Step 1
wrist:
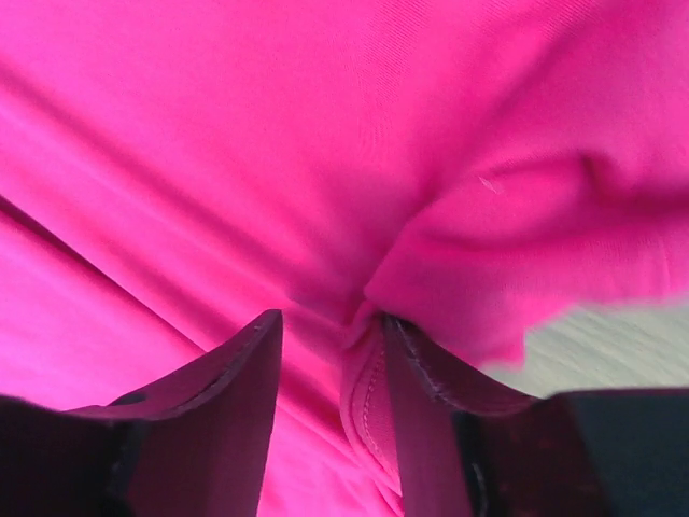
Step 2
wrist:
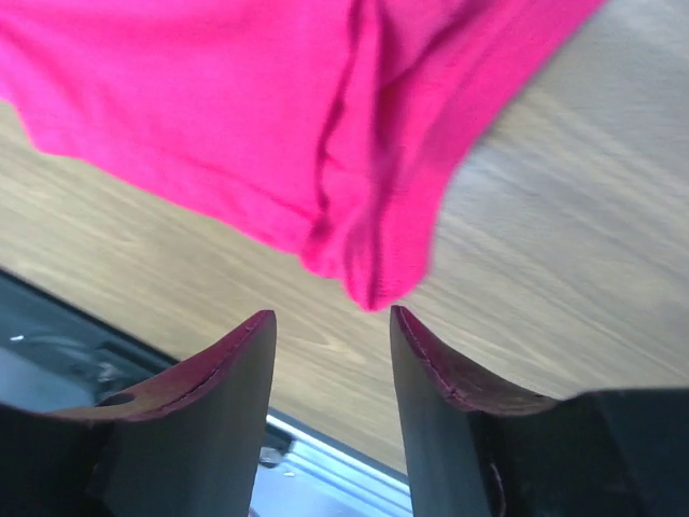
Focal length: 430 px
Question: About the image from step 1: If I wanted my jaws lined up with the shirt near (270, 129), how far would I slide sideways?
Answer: 1.8 cm to the left

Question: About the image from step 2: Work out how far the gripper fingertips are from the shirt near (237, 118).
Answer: 10.8 cm

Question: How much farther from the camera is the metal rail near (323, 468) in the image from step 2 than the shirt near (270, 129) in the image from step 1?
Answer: 28.3 cm

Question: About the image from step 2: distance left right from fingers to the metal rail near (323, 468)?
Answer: 1.7 cm to the left

